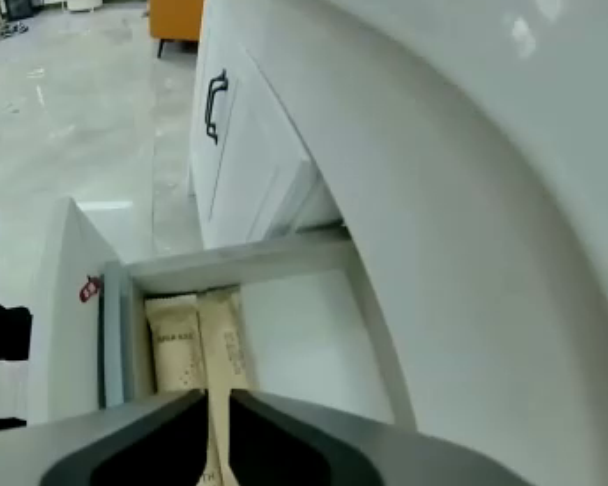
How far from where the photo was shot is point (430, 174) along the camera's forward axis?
0.12 meters

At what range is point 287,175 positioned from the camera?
0.24 metres

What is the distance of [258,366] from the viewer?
20.9 cm

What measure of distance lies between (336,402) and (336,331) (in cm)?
6.2

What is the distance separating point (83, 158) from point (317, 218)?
1244 mm

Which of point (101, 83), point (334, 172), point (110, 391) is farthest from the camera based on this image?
point (101, 83)

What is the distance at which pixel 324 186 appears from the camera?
0.21 metres

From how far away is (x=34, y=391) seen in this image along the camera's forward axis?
71mm

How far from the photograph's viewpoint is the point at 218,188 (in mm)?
518

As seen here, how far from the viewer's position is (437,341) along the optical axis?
117 mm

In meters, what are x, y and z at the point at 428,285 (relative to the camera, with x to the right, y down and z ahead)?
(0.057, 0.018, 0.122)

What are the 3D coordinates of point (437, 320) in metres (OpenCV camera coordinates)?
(0.061, 0.033, 0.118)

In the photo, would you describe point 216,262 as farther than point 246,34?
No

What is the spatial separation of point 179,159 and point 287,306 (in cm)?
107.3

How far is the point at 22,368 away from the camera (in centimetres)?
47.7

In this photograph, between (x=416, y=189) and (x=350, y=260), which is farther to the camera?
(x=350, y=260)

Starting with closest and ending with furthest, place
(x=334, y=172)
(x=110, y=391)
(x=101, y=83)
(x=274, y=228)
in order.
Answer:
(x=110, y=391)
(x=334, y=172)
(x=274, y=228)
(x=101, y=83)

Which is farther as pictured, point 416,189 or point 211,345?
point 211,345

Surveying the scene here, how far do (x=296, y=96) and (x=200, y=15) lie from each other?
6.563ft

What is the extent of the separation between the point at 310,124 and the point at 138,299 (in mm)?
195

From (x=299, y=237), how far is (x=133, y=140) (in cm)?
123.2

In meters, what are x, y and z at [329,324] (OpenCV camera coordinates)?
(0.025, 0.073, 0.242)

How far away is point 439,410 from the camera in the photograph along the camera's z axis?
0.11 meters
